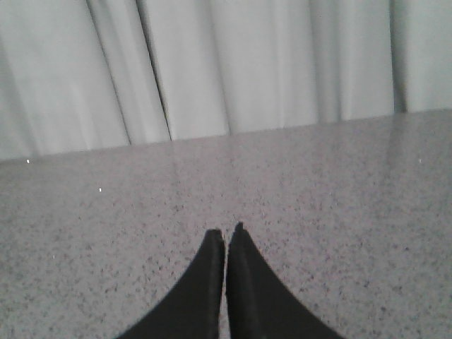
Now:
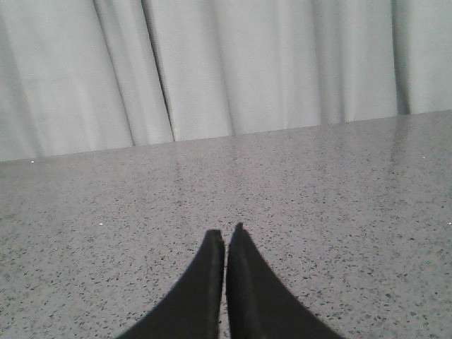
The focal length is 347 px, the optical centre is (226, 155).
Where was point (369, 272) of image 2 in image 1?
[365, 284]
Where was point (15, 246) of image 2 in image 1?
[13, 253]
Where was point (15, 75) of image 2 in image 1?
[9, 74]
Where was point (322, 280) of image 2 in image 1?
[318, 292]
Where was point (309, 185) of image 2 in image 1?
[306, 189]
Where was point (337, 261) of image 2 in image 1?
[333, 272]
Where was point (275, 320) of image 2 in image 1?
on the gripper
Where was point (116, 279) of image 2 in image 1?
[115, 290]
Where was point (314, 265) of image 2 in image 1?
[311, 277]
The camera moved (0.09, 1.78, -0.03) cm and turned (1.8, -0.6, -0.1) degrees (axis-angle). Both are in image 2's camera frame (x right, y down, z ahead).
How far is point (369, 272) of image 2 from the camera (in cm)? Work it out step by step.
Same point in image 1: (365, 284)
Lens distortion: small
With the camera's turn undone = (365, 284) rotated by (-1.8, 0.6, 0.1) degrees = (371, 297)
Shift in y = 297 - 272 = 25 px
Pixels from centre = 297 - 155 = 142 px
Depth = (focal length * move down - pixels from centre * move ahead) / shift = (347 * 1.78 - 142 * (-0.03)) / 25 = (617.66 - (-4.26)) / 25 = 621.92 / 25 = 24.9 cm
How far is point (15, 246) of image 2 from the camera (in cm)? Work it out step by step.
Same point in image 1: (13, 253)
Lens distortion: small
With the camera's turn undone = (13, 253) rotated by (-1.8, 0.6, 0.1) degrees = (16, 264)
Shift in y = 264 - 246 = 18 px
Pixels from centre = 264 - 155 = 109 px
Depth = (focal length * move down - pixels from centre * move ahead) / shift = (347 * 1.78 - 109 * (-0.03)) / 18 = (617.66 - (-3.27)) / 18 = 620.93 / 18 = 34.5 cm
